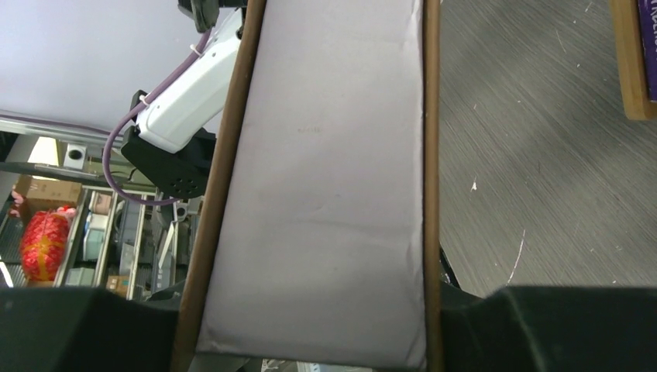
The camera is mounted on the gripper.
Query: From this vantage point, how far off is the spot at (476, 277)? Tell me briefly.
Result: 9.4 centimeters or so.
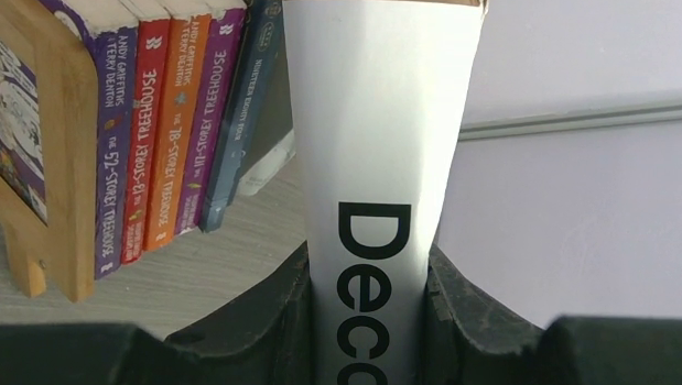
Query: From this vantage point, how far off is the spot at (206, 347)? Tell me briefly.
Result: 7.0 centimeters or so.
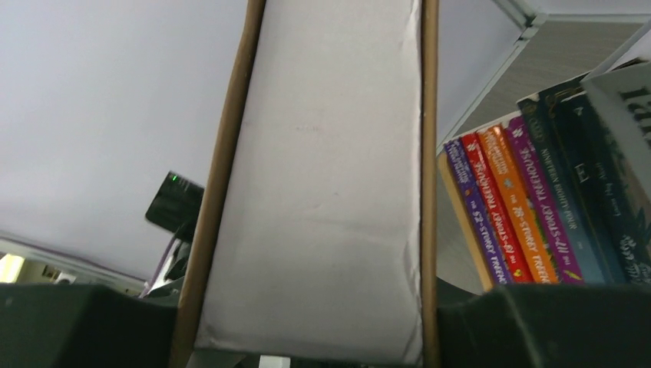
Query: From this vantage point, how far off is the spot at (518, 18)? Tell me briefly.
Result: 70.2 centimeters or so.
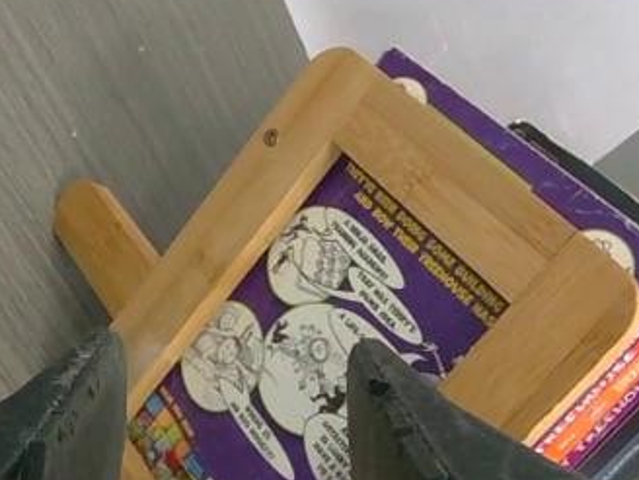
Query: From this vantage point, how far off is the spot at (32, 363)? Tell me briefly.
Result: 35.2 centimeters or so.
